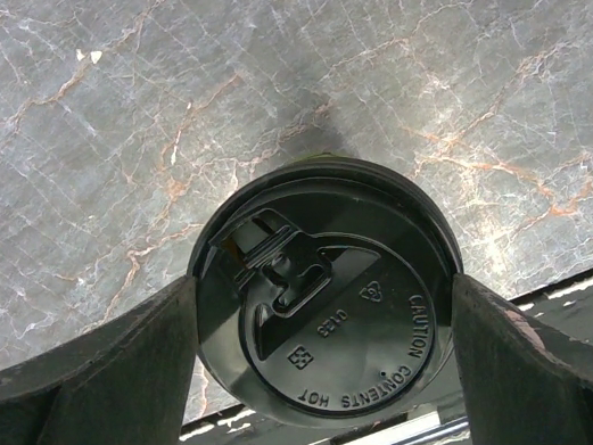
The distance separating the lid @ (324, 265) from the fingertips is 0.9 centimetres.
